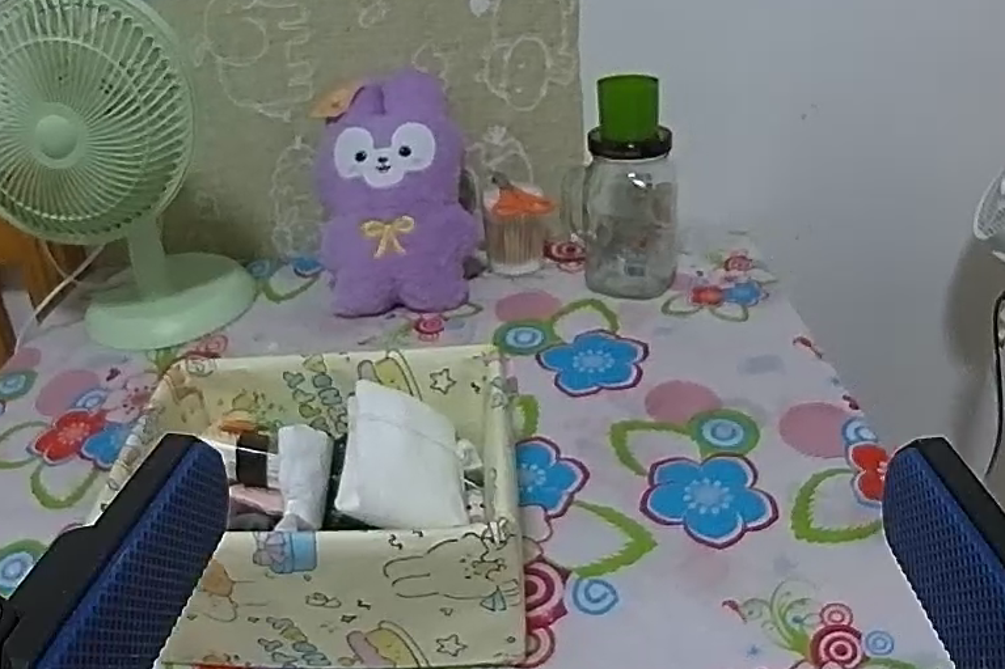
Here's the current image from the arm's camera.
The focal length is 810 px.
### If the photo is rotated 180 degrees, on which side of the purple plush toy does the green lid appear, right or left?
left

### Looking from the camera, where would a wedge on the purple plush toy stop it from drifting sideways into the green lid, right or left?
right

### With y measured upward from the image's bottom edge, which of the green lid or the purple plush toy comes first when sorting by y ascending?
the purple plush toy

